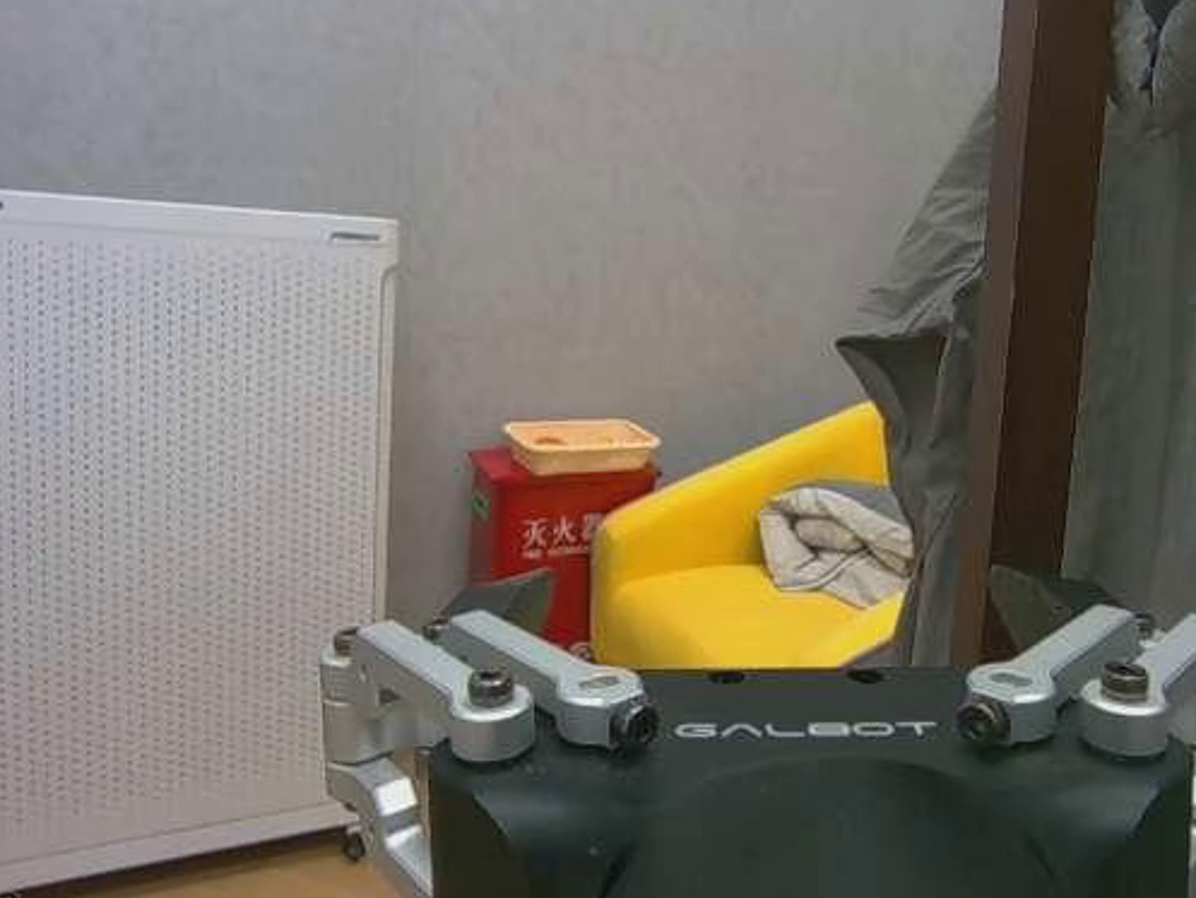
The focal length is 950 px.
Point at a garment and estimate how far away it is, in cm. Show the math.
Position in the image: (836, 538)
Edges: (836, 482), (836, 595)
Apparent size = 595 − 482 = 113 px
Physical size ≈ 22.4 cm
Distance = focal length × physical size / apparent size = 950 × 22.4 / 113 = 188.3 cm
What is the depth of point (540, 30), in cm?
188.9
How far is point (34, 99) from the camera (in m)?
1.522
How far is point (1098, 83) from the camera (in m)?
0.685
